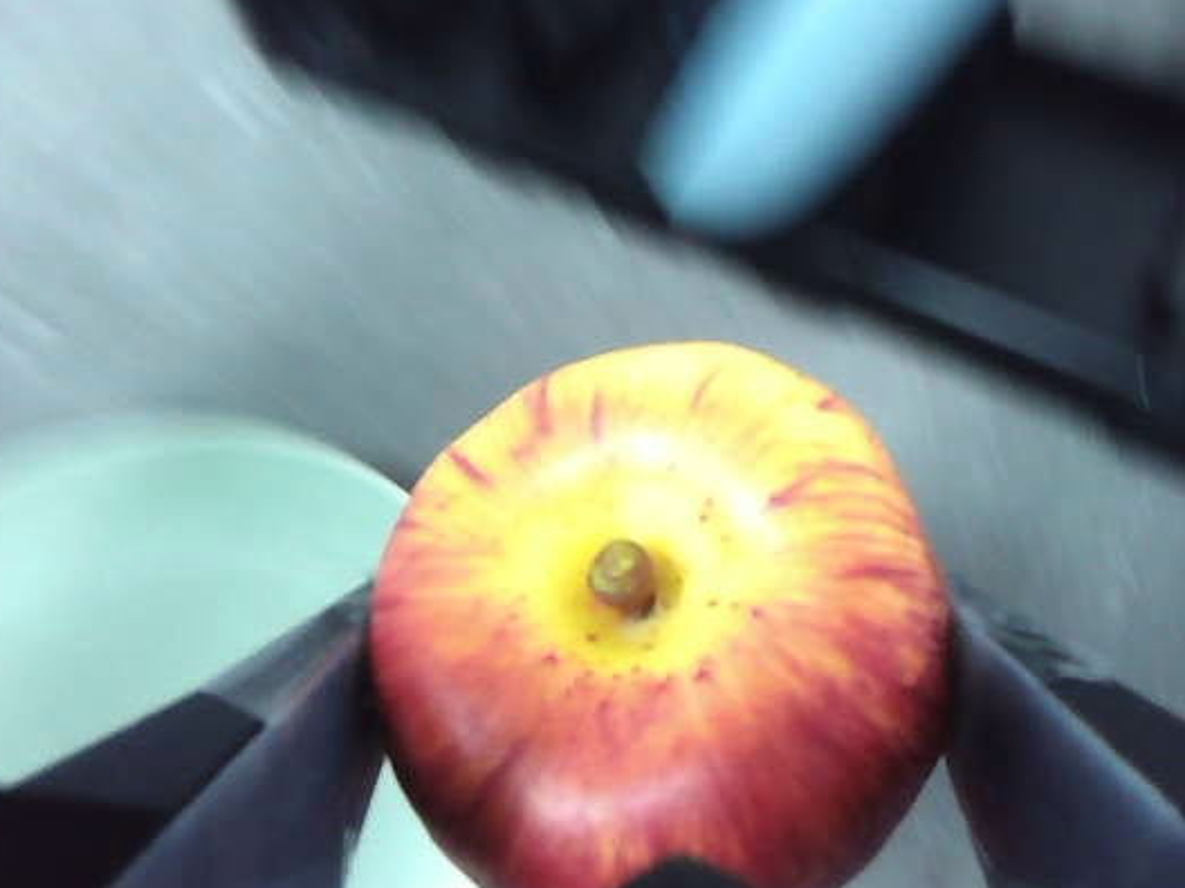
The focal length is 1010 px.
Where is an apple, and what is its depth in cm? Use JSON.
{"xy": [660, 620], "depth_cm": 10.1}
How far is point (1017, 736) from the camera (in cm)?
10.2
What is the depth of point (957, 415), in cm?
26.9
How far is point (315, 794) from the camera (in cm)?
10.1
